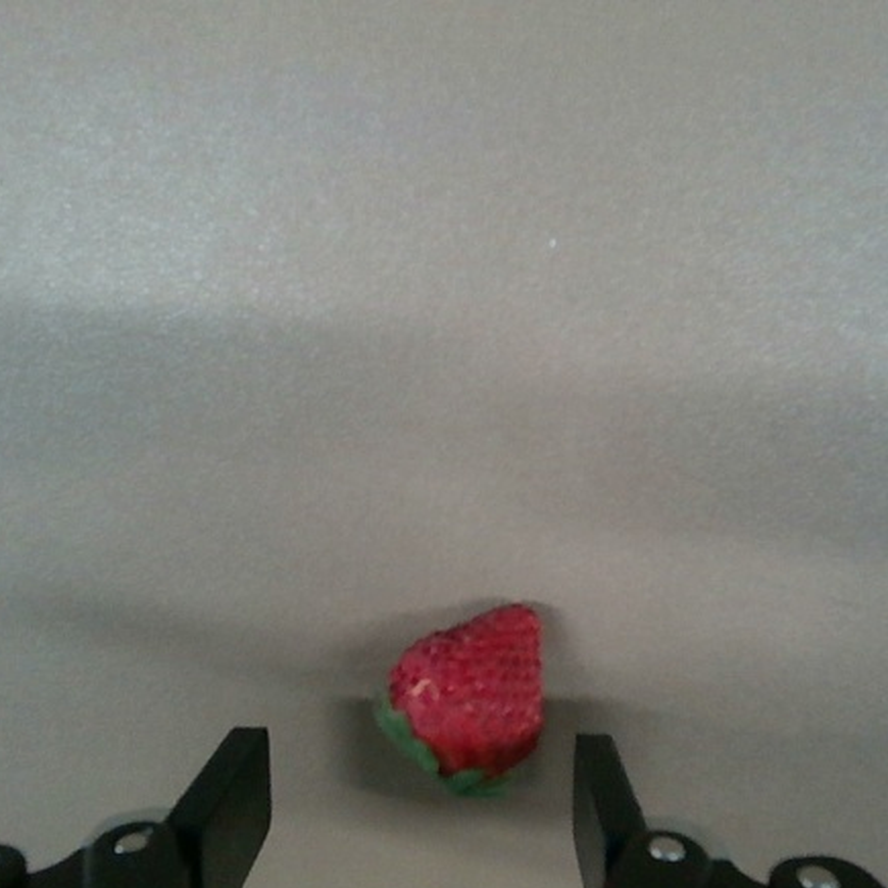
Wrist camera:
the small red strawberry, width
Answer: 0.030 m
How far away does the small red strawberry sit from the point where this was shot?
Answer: 0.140 m
